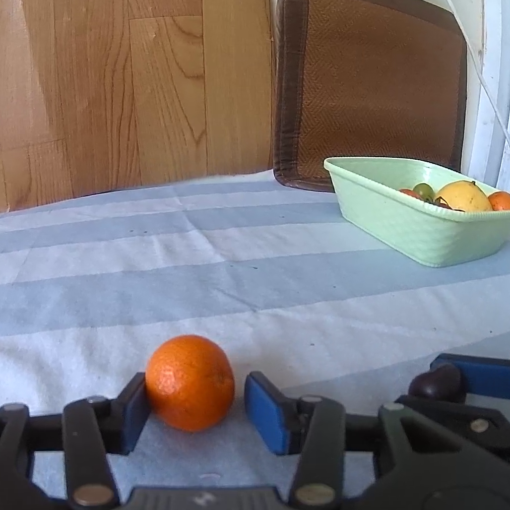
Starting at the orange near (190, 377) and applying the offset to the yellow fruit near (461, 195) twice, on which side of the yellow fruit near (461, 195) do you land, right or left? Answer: Right
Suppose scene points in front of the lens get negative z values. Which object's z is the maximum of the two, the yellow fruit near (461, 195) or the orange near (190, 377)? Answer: The orange
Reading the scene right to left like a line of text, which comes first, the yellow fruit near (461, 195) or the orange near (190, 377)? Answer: The yellow fruit
